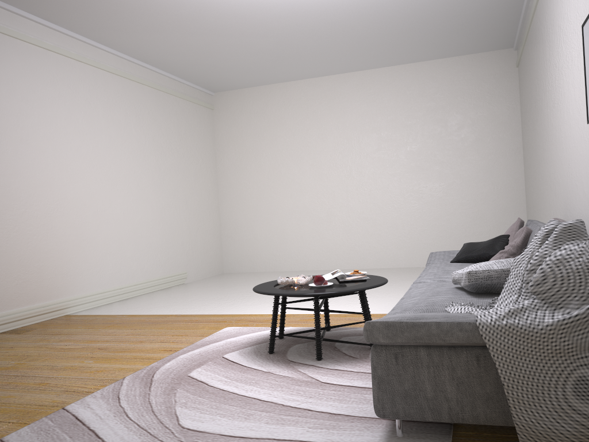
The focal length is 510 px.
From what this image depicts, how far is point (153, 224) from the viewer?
721 centimetres

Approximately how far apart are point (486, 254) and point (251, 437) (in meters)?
2.50

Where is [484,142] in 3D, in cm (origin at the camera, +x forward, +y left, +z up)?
(773, -257, 120)

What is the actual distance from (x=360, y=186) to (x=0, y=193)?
5.09 m

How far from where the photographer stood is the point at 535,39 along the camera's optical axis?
18.1ft

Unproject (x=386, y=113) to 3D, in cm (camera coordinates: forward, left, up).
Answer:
(815, -115, 173)

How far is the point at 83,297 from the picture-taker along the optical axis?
5847 millimetres

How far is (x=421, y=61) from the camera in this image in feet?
26.1

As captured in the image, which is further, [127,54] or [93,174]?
[127,54]

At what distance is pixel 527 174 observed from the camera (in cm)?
710

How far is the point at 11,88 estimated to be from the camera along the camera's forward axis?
5101 millimetres

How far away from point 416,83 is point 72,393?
264 inches

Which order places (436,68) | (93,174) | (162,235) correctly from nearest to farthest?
(93,174) → (162,235) → (436,68)

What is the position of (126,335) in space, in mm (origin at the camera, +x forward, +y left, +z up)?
(4347, 1604, -969)

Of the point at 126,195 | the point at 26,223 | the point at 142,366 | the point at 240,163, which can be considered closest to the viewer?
the point at 142,366

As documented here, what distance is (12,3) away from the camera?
505 cm

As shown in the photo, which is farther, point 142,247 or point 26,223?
point 142,247

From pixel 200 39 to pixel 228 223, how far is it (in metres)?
3.52

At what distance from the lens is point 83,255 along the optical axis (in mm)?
5901

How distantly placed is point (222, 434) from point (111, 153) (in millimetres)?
5128

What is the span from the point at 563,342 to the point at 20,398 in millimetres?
2793

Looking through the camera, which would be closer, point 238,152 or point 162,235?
point 162,235

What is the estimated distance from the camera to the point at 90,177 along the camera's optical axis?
6080 millimetres
